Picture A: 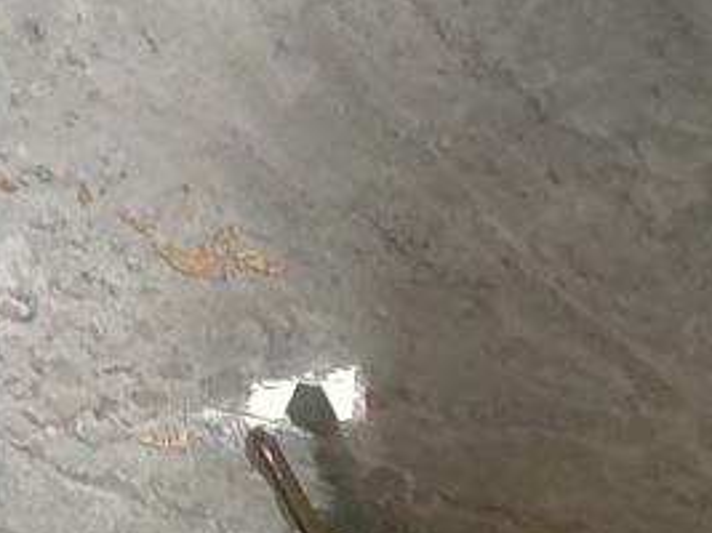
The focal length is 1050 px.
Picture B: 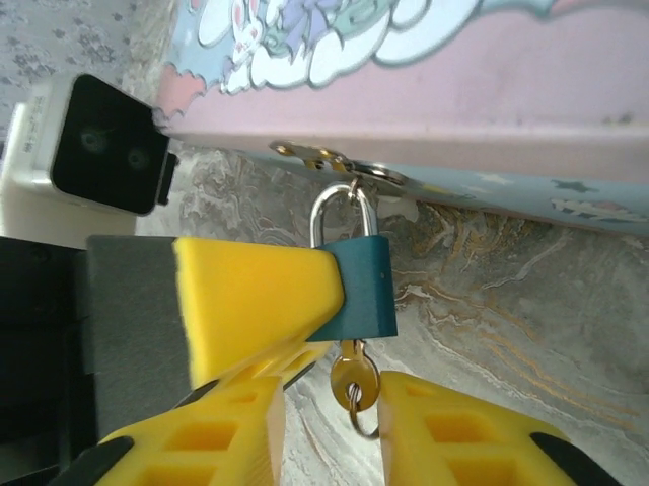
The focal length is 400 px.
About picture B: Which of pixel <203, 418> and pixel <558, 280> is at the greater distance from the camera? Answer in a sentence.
Pixel <558, 280> is the farther one.

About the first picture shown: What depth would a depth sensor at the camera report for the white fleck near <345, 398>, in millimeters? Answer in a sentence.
The camera is 96 mm from the white fleck near <345, 398>.

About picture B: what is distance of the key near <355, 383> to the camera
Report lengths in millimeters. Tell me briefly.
About 91 mm.

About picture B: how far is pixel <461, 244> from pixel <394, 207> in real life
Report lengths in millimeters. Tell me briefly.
Estimated: 34 mm.

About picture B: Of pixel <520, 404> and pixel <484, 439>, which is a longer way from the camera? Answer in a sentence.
Pixel <520, 404> is further away.

